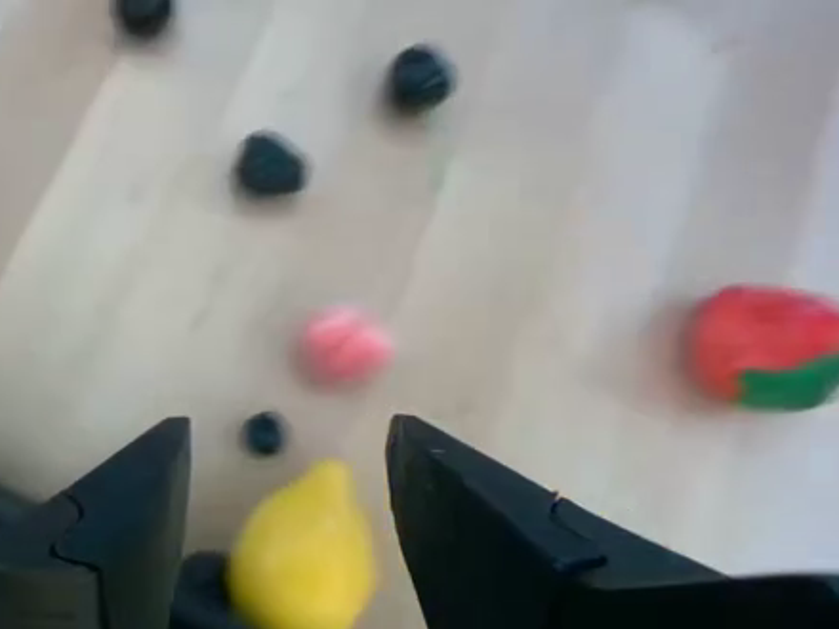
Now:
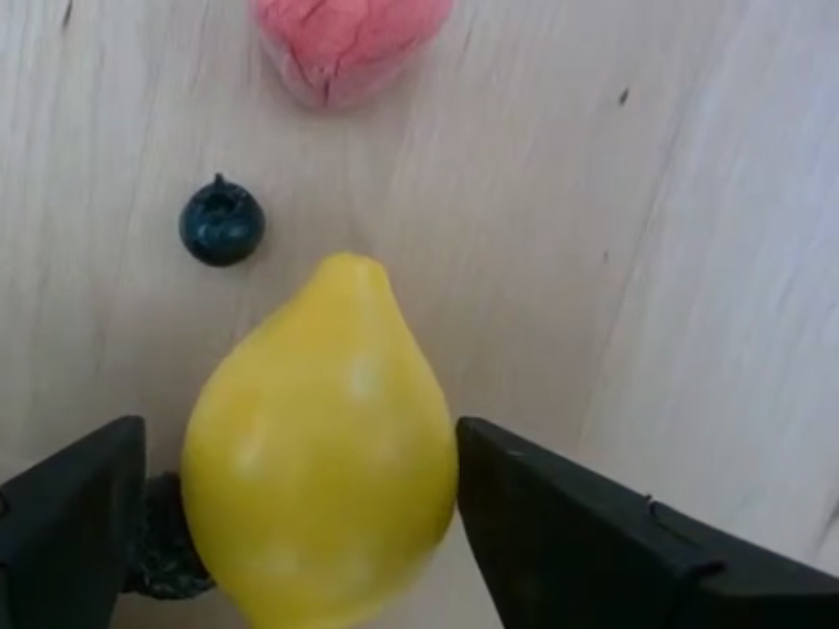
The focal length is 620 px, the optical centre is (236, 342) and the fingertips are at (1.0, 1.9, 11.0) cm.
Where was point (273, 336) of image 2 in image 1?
[287, 499]
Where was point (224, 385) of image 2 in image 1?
[264, 516]
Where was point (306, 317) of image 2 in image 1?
[310, 488]
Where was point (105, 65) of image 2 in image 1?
[217, 345]
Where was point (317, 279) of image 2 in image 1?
[317, 471]
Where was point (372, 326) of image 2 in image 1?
[342, 498]
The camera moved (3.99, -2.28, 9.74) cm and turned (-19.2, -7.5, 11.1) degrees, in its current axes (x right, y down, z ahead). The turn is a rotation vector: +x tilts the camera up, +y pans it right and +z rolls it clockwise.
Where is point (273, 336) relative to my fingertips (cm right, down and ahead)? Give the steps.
In image 1: (287, 499)
Lens distortion: small
With the camera's turn undone = (287, 499) rotated by (19.2, 7.5, -11.1) degrees = (377, 269)
Parallax in x = 377 − 273 = 104 px
Pixels from centre = 377 − 236 = 141 px
Depth = (focal length × move right − pixels from centre × move ahead) / parallax = (620 × 3.99 − 141 × 9.74) / 104 = (2473.8 − 1373.34) / 104 = 1100.46 / 104 = 10.6 cm
Right of the camera = (x − centre x) × depth / focal length = (273 − 236) × 10.6 / 620 = 0.6 cm
Down from the camera = (y − centre y) × depth / focal length = (336 − 342) × 10.6 / 620 = -0.1 cm
From the fingertips = (right, down, depth) − fingertips = (0.6, -0.1, 10.6) − (1.0, 1.9, 11.0) = (-0.4, -2.0, -0.4) cm
If I closed now, would that point be between the fingertips? no
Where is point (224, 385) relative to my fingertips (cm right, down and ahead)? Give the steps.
In image 1: (264, 516)
Lens distortion: small
With the camera's turn undone = (264, 516) rotated by (19.2, 7.5, -11.1) degrees = (357, 290)
Parallax in x = 357 − 224 = 133 px
Pixels from centre = 357 − 236 = 121 px
Depth = (focal length × move right − pixels from centre × move ahead) / parallax = (620 × 3.99 − 121 × 9.74) / 133 = (2473.8 − 1178.54) / 133 = 1295.26 / 133 = 9.7 cm
Right of the camera = (x − centre x) × depth / focal length = (224 − 236) × 9.7 / 620 = -0.2 cm
Down from the camera = (y − centre y) × depth / focal length = (385 − 342) × 9.7 / 620 = 0.7 cm
From the fingertips = (right, down, depth) − fingertips = (-0.2, 0.7, 9.7) − (1.0, 1.9, 11.0) = (-1.2, -1.2, -1.3) cm
If I closed now, would that point be between the fingertips? maybe
